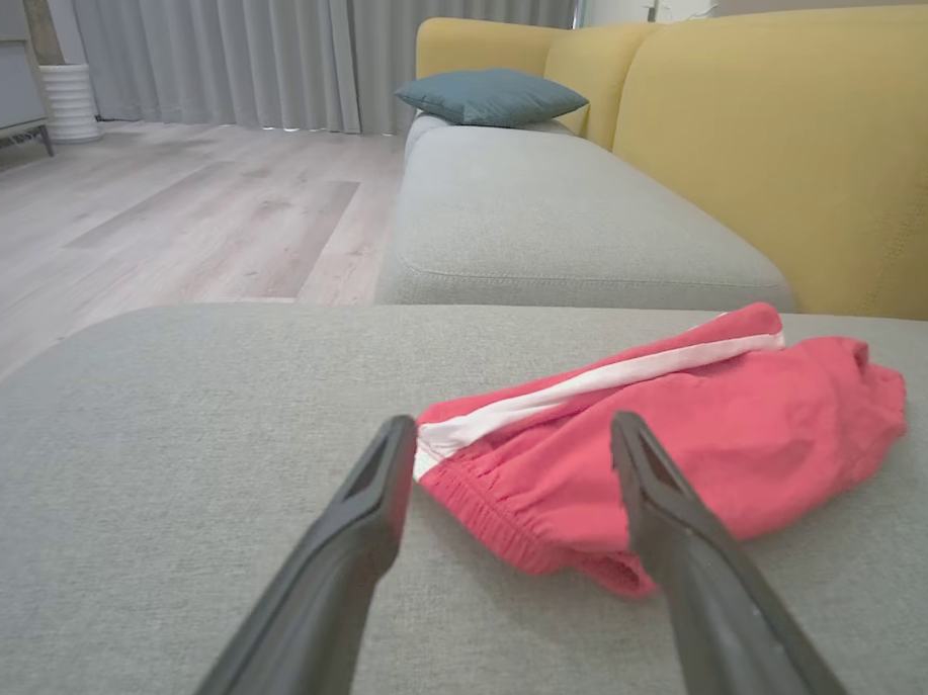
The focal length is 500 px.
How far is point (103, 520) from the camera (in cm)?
21.2
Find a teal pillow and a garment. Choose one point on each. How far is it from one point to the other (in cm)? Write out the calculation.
Teal pillow: pixel (490, 96), depth ~ 149.2 cm
Garment: pixel (752, 435), depth ~ 22.1 cm
Difference across the image ~ 92.0 cm
Depth difference = 149.2 - 22.1 = 127.1 cm
Distance = sqrt(difference across the image**2 + depth difference**2) = sqrt(92.0**2 + 127.1**2) = 156.9 cm
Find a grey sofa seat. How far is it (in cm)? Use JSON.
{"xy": [552, 222], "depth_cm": 67.4}
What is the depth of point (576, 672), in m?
0.174
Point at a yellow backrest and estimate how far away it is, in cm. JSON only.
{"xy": [874, 153], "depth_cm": 58.7}
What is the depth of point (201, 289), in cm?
120.7
